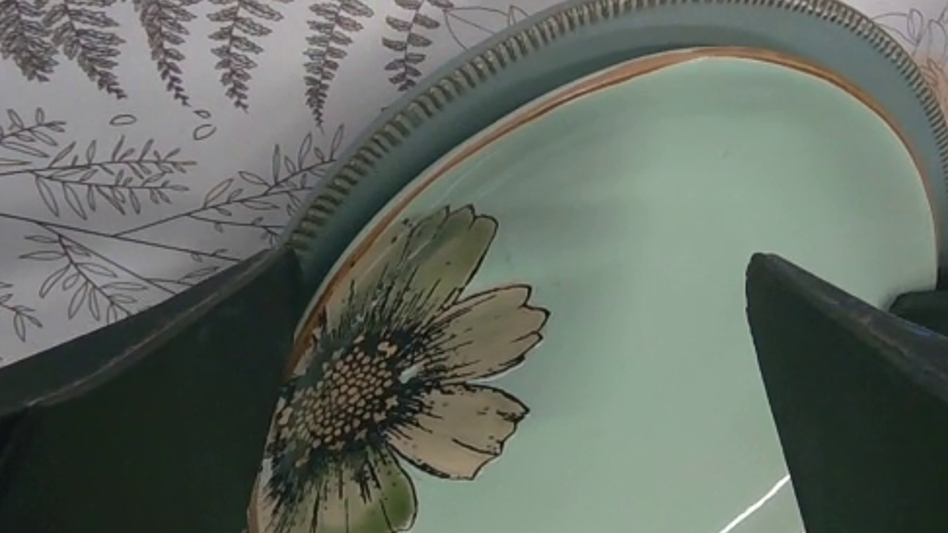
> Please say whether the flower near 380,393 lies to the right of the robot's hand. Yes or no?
No
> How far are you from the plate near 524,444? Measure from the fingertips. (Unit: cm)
8.1
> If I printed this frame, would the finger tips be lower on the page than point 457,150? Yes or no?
Yes
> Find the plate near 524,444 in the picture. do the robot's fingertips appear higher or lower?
Higher
